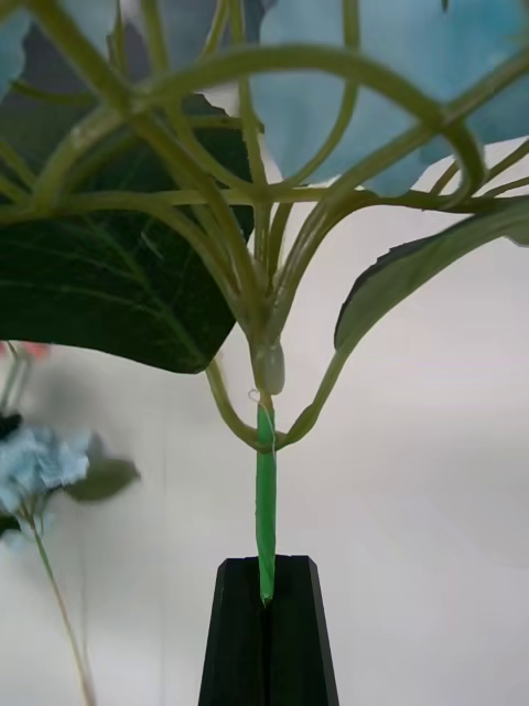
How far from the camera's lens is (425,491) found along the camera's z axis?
35.4cm

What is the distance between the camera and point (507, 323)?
33.8 cm

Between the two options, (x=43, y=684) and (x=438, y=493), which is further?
(x=43, y=684)

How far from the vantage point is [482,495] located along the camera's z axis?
0.342 metres

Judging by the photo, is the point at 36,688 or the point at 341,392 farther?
the point at 36,688

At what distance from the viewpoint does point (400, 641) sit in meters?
0.358

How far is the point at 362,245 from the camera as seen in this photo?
369mm

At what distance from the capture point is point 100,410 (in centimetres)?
44.0

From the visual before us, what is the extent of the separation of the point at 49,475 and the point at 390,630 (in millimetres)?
335

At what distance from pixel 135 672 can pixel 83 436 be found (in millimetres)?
241

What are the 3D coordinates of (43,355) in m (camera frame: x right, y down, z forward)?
(-0.230, 0.001, 0.461)

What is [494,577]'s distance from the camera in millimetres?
339

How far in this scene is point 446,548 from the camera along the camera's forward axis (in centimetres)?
34.9

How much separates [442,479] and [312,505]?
0.111 m

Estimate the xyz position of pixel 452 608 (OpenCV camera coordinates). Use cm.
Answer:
(15.7, 20.6, 34.7)

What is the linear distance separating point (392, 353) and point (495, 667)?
0.260 meters

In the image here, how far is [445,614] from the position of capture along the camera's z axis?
0.349 m

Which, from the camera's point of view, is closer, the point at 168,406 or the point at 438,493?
the point at 438,493

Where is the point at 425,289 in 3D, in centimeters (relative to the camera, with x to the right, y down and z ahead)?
(13.7, -5.3, 35.5)

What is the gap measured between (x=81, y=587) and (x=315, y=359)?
0.341 metres

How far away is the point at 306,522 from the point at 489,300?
240 millimetres
